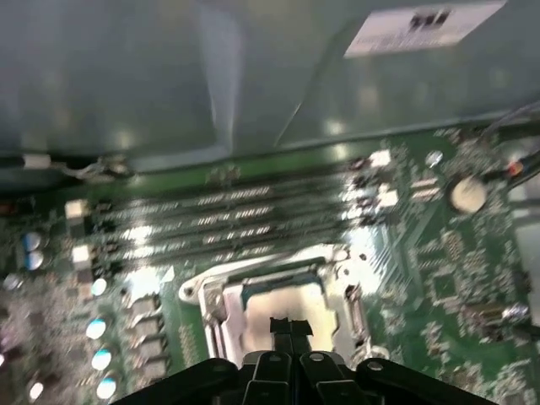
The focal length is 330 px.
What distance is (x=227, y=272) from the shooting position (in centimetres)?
17.3

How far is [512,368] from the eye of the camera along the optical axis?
19.2 centimetres

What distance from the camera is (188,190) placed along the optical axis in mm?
174

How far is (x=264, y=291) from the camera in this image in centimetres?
17.1

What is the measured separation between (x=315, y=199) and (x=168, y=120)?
9.4 centimetres

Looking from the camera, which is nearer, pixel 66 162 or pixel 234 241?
pixel 66 162

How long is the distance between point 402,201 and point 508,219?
0.067 metres

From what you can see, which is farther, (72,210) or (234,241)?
(234,241)

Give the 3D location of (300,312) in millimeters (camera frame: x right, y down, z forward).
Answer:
(16, 54, 171)

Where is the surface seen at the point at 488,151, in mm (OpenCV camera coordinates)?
(130, -33, 196)

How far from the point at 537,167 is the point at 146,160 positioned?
232mm

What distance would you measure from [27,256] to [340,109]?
158 mm

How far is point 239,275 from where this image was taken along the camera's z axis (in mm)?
173

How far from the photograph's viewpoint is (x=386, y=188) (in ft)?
0.561

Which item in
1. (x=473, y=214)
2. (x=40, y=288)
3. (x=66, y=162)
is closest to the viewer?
(x=66, y=162)

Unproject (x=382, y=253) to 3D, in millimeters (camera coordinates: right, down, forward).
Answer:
(63, 26, 186)

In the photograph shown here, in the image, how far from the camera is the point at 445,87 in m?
0.120

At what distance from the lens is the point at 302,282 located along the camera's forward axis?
0.173 meters

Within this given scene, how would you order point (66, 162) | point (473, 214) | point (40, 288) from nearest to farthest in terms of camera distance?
point (66, 162) < point (40, 288) < point (473, 214)

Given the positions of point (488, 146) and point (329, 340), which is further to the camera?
point (488, 146)

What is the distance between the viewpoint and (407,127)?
0.600 feet

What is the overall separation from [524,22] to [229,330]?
161mm

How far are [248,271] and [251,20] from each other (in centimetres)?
13.2
